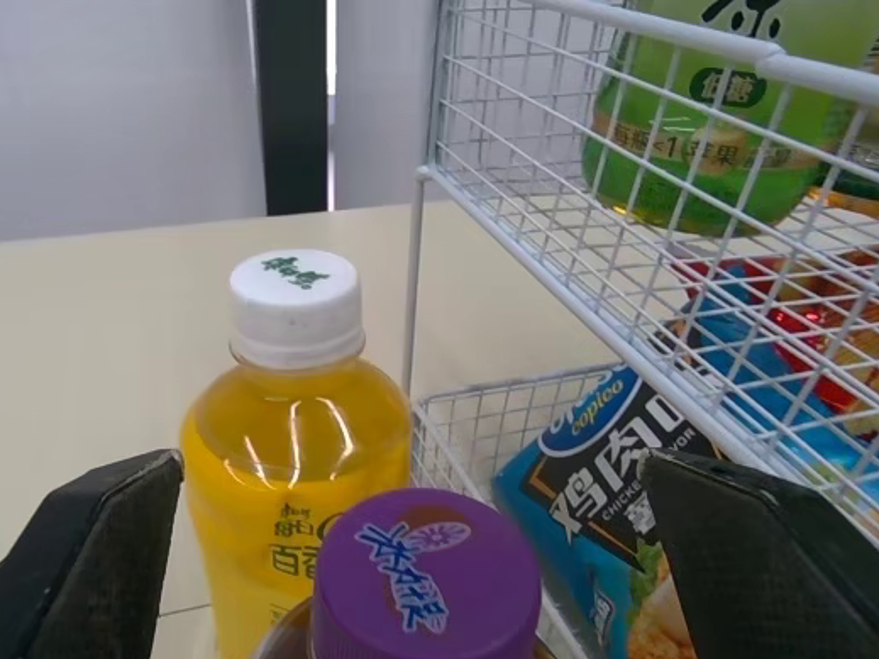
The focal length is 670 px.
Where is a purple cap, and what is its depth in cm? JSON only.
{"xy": [425, 610], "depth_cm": 7.1}
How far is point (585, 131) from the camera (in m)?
0.173
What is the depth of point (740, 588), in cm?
7.7
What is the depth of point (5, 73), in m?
0.576
